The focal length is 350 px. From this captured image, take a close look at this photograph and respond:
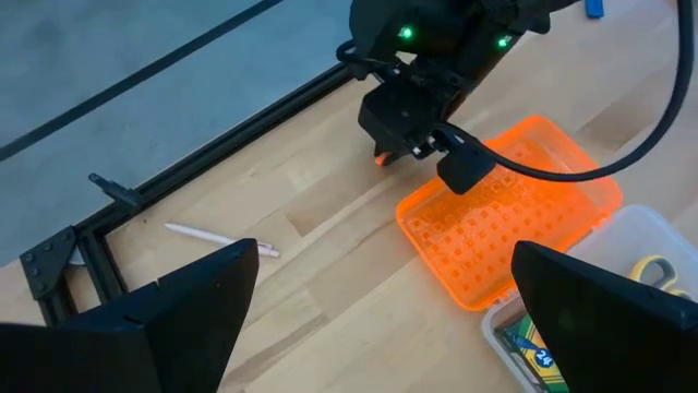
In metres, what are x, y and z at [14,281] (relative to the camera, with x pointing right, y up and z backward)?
(-0.383, -0.092, -0.396)

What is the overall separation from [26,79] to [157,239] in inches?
73.44

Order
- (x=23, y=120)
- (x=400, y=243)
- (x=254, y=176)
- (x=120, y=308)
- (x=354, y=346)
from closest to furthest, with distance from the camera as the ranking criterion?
(x=120, y=308) → (x=354, y=346) → (x=400, y=243) → (x=254, y=176) → (x=23, y=120)

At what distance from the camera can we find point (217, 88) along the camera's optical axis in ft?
5.05

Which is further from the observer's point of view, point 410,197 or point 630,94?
point 630,94

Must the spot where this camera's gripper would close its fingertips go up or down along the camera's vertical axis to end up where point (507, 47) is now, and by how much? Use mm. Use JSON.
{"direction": "up", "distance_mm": 137}

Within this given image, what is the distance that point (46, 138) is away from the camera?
1490 millimetres

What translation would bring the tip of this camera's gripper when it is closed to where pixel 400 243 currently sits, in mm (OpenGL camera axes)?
(44, -30, -285)

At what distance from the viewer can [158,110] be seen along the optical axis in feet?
4.94

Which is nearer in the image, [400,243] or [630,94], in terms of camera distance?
[400,243]

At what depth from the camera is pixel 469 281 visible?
0.37m

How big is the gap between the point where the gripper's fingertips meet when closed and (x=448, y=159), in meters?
0.25

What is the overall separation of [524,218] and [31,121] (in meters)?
1.99

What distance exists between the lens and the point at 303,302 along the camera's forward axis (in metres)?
0.38

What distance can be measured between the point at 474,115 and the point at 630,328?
1.389 ft

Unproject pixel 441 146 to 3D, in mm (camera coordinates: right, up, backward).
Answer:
(88, 52, -348)

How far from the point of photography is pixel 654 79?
0.46 meters

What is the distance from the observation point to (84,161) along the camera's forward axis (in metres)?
1.43

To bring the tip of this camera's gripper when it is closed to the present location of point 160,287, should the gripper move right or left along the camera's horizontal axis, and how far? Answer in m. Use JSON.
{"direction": "left", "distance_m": 0.051}

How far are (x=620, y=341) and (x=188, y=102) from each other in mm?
1697

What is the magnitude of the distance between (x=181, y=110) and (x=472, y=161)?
4.859 ft

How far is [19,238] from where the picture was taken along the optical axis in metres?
1.32

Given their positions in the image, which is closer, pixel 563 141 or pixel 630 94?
pixel 563 141

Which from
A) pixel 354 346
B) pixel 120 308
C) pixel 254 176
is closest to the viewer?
pixel 120 308

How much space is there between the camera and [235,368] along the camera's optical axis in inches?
13.96

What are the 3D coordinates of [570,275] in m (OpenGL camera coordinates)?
(0.051, -0.017, -0.081)

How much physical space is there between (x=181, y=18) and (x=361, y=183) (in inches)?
70.23
